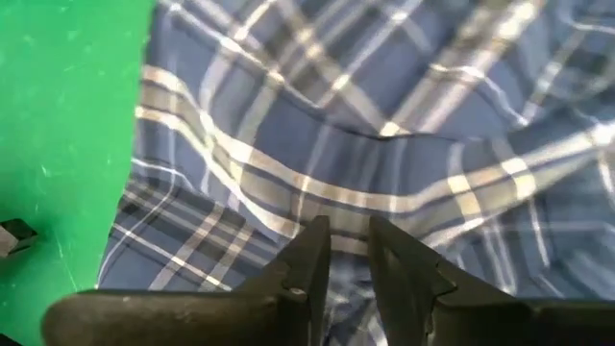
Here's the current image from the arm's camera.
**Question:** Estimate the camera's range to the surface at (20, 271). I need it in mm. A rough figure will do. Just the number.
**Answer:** 177

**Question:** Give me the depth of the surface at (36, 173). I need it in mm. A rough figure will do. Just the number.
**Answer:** 171

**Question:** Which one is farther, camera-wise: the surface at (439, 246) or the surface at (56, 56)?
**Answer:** surface at (56, 56)

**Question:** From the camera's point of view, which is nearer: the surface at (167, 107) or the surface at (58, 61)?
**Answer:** surface at (167, 107)

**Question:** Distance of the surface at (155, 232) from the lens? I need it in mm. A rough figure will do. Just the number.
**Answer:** 142

